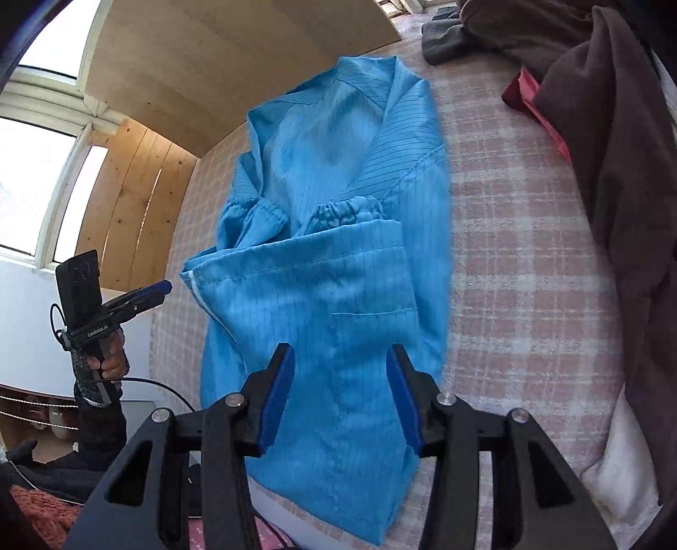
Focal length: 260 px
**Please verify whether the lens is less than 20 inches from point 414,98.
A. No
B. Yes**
B

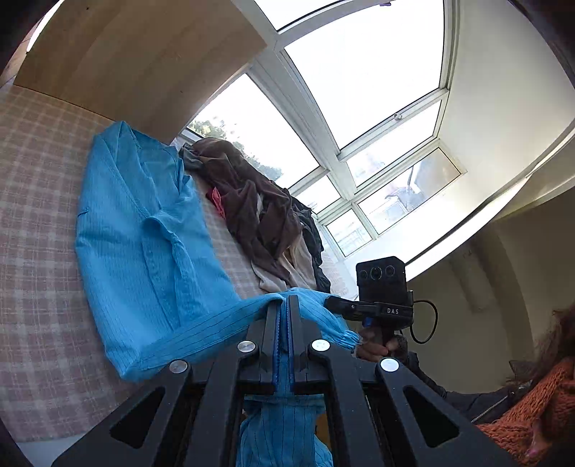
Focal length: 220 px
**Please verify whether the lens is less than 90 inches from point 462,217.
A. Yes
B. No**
A

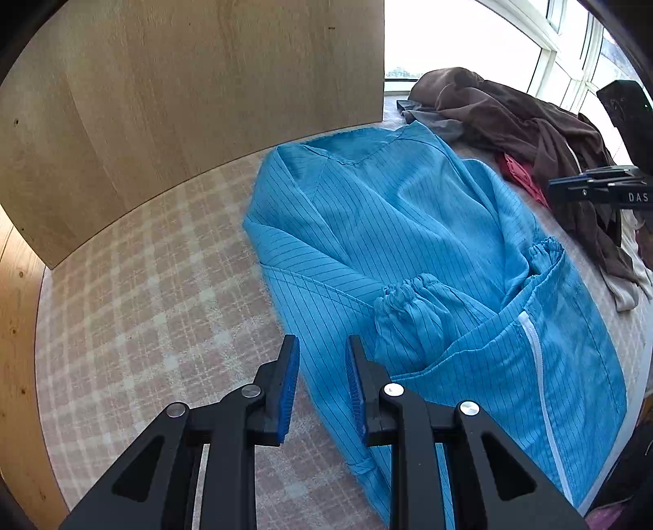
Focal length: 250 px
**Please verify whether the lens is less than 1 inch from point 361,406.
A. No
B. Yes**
A

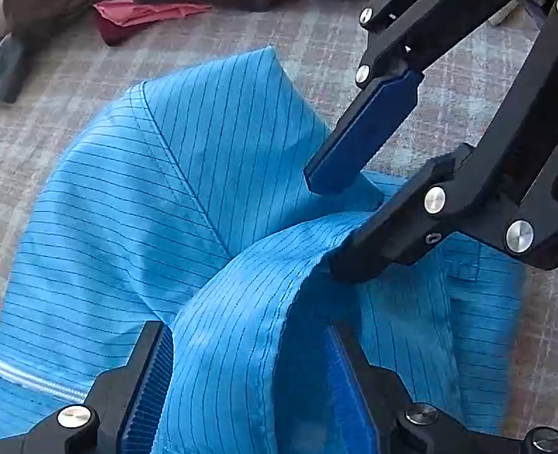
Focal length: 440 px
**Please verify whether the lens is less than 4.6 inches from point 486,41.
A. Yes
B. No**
B

